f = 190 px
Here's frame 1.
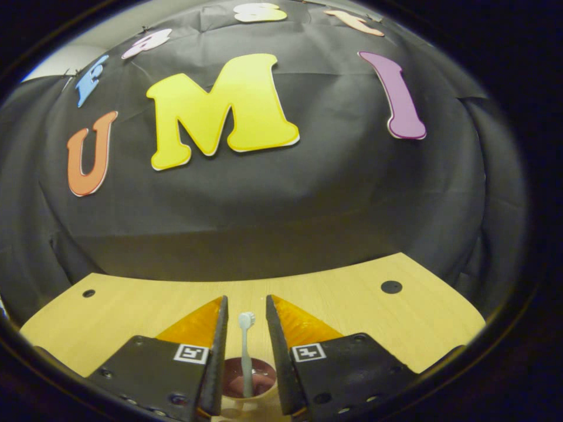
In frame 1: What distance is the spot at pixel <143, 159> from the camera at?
approx. 36.0 cm
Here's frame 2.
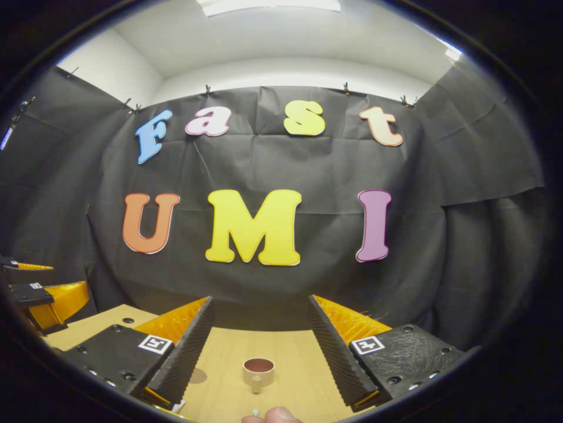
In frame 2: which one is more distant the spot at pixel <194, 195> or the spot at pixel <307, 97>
the spot at pixel <307, 97>
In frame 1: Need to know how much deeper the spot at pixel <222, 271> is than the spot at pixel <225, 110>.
approx. 10.2 cm
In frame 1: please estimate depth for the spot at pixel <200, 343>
approx. 6.5 cm
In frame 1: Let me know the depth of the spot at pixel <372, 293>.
approx. 35.7 cm
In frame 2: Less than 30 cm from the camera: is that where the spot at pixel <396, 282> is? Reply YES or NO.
NO
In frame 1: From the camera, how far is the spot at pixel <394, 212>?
approx. 43.8 cm
